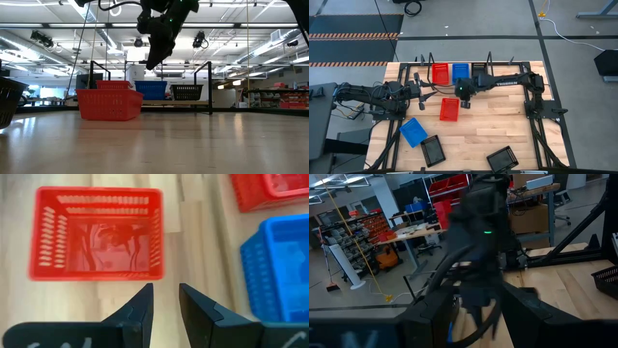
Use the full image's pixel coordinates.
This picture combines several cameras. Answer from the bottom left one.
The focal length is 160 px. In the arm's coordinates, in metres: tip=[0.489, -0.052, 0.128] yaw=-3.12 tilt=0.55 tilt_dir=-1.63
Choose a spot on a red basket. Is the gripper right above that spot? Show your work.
Red basket: at (96, 236)
Spot straight below the gripper: (156, 290)
Error right in the image: about -0.090 m
Error up in the image: about 0.079 m
Image right, in the arm's axes = (cos(yaw), sin(yaw)) = (cos(-3.12), sin(-3.12)) = (-1.000, -0.022)
Image up, in the arm's axes = (-sin(yaw), cos(yaw)) = (0.022, -1.000)
Move = error right * image right + error up * image up = -0.090 * (-1.000, -0.022) + 0.079 * (0.022, -1.000) = (0.092, -0.077) m
Goal = tip + move = (0.489, -0.052) + (0.092, -0.077) = (0.581, -0.129) m
Distance to move = sqrt(0.092^2 + (-0.077)^2) = 0.120 m
Lined up (within 0.02 m)? 0.120 >= 0.02, so no
